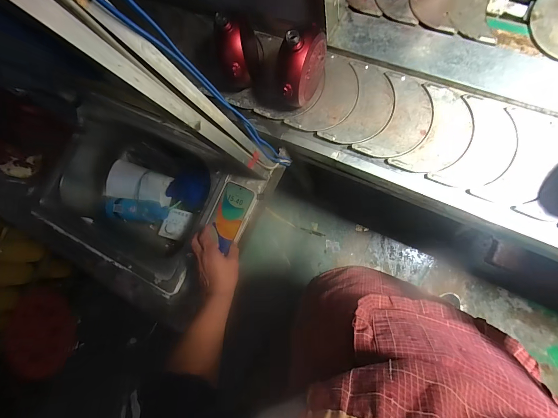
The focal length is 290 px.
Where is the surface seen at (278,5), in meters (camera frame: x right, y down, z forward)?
(-0.001, -0.435, 0.623)

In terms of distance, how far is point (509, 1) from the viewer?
1.848 ft

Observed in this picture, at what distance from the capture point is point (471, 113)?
0.551 m

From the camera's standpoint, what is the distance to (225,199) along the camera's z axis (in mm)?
657

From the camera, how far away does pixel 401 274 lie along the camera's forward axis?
1186 mm

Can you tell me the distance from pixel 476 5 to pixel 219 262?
0.698 metres

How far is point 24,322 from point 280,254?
106.0 cm

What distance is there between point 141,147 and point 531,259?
1.338m

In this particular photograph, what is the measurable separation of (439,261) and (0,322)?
5.721ft

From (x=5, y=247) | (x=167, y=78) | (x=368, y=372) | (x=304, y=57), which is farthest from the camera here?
(x=5, y=247)

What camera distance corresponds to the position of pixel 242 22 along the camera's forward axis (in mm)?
630

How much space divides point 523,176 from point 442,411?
48.8 cm

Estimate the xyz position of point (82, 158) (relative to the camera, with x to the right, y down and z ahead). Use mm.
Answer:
(-554, -142, 821)

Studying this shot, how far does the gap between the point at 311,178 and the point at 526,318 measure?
0.952 meters

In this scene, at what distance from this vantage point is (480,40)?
559mm

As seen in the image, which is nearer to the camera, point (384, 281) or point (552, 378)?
point (384, 281)

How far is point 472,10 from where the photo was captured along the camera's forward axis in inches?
22.36

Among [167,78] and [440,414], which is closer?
[440,414]

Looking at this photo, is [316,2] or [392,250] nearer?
[316,2]

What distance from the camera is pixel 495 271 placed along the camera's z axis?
3.598ft

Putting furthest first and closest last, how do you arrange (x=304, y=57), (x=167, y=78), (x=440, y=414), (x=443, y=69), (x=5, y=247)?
1. (x=5, y=247)
2. (x=443, y=69)
3. (x=304, y=57)
4. (x=167, y=78)
5. (x=440, y=414)

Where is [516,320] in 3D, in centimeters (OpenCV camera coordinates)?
(87.7, 41.4, 107.9)

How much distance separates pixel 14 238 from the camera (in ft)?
3.405
